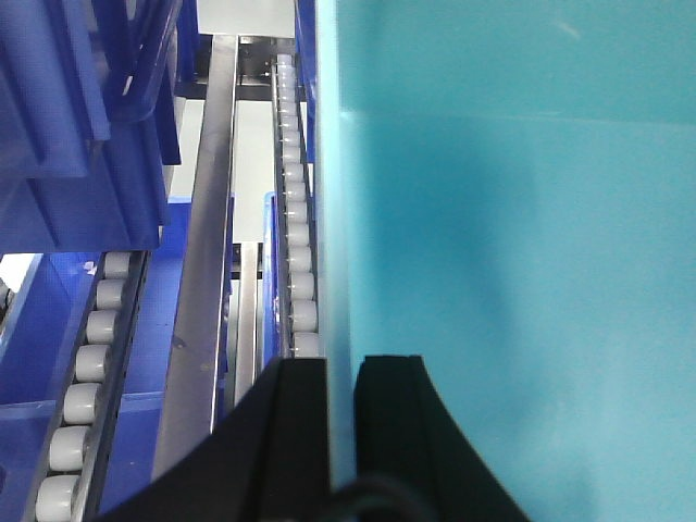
estimated depth of the smooth-walled blue plastic bin seen at [521, 273] - 0.207 m
estimated 3D distance, the long stainless steel rail seen at [208, 273] to the smooth-walled blue plastic bin seen at [521, 273] - 0.339 m
Euclidean the point at [524, 300]–the point at [492, 437] - 0.054 m
est. distance the point at [40, 52] to the point at [113, 385] - 0.288 m
estimated 3D distance, the point at [482, 213] to the point at [109, 283] - 0.383 m
farther from lens, the long stainless steel rail seen at [208, 273] or the point at [40, 52] - the long stainless steel rail seen at [208, 273]
